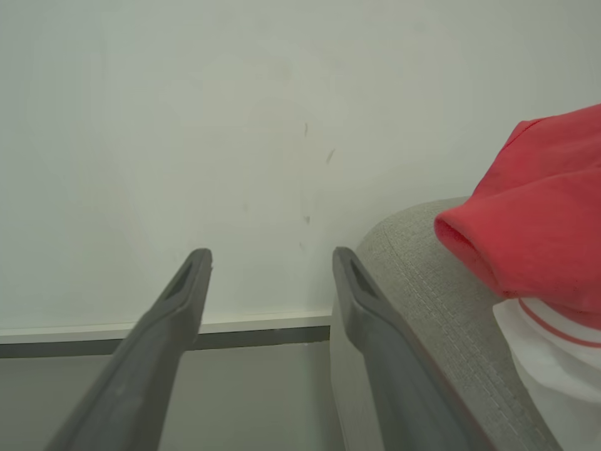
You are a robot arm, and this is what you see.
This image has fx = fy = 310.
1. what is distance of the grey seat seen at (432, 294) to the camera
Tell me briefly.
19.7 centimeters.
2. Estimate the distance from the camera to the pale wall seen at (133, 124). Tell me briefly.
Roughly 36.8 centimeters from the viewpoint.
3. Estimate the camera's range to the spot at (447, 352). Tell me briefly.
Roughly 16.7 centimeters from the viewpoint.
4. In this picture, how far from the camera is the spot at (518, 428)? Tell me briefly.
12.3 centimeters.
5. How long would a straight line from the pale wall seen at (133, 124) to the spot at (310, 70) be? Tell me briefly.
About 22.3 centimeters.
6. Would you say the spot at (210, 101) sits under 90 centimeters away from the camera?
yes
